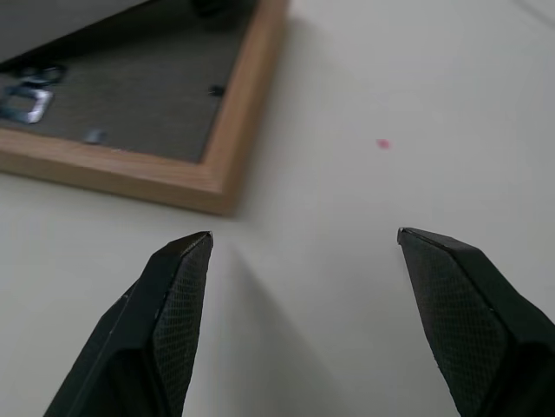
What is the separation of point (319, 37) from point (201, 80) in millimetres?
62

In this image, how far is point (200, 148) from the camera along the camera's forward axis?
0.399 ft

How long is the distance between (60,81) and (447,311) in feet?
0.513

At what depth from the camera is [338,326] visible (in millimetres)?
108

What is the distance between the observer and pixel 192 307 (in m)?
0.081

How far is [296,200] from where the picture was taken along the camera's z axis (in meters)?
0.129

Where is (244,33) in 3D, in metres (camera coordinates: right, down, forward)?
(-0.012, -0.073, 0.143)

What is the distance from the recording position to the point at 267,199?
0.129m

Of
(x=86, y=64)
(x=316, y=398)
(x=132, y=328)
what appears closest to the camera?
(x=132, y=328)

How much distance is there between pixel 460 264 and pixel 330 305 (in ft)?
0.160

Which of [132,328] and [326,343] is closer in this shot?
[132,328]

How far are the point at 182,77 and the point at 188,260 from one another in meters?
0.087

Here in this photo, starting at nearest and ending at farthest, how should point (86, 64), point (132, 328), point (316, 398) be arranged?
1. point (132, 328)
2. point (316, 398)
3. point (86, 64)

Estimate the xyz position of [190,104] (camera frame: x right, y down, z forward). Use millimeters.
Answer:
(-32, -40, 131)

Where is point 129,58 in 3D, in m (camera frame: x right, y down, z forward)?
(-0.059, -0.062, 0.140)

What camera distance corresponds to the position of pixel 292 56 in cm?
15.4

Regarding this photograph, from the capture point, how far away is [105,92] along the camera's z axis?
0.440 feet

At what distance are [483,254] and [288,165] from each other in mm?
78

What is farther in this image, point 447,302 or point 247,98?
point 247,98

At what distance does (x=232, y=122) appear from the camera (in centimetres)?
12.4

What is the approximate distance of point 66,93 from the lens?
0.437ft

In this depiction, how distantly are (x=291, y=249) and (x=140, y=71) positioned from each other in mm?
94
